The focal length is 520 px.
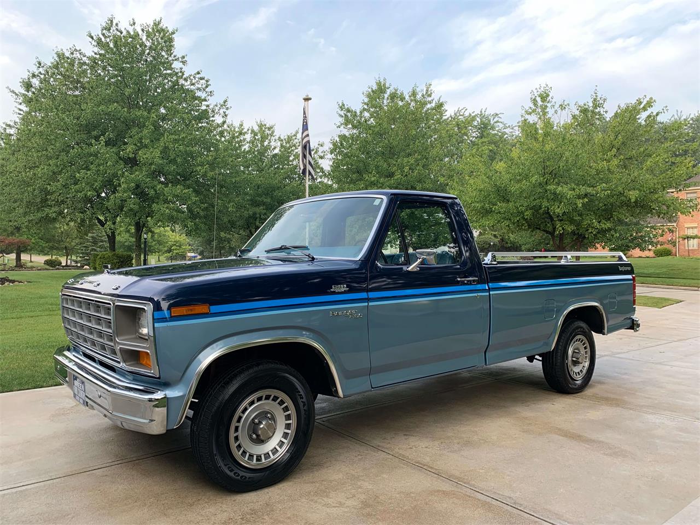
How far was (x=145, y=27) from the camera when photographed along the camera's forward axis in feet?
85.9

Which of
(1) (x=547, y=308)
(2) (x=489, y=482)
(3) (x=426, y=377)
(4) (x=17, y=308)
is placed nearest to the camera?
(2) (x=489, y=482)

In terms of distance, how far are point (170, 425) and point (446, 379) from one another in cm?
438

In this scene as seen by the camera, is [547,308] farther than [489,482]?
Yes

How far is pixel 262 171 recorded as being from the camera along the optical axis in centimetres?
3488

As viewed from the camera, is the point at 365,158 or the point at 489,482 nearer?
the point at 489,482

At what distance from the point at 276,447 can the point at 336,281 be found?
1.27 m

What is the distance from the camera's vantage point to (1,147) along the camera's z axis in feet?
96.9

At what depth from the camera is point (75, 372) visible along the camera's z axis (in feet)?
12.6

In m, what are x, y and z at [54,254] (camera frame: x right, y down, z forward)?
(-33.59, -0.90, 59.03)

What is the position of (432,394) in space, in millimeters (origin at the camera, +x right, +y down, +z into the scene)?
(967, 1552, 6094)

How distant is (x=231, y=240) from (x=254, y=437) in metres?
39.3

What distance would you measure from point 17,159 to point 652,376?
28694mm

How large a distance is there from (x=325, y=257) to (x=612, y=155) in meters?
18.5

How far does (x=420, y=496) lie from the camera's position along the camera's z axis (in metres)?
3.48

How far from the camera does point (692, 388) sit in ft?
20.9

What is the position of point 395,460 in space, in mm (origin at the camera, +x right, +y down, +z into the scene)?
(363, 1570, 4117)

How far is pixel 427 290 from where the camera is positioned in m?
4.52

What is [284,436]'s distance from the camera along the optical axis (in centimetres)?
377

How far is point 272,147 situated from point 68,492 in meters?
34.4

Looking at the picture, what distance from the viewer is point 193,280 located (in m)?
3.38

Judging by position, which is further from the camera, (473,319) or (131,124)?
(131,124)

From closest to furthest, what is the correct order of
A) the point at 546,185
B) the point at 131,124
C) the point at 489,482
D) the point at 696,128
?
the point at 489,482 < the point at 546,185 < the point at 131,124 < the point at 696,128
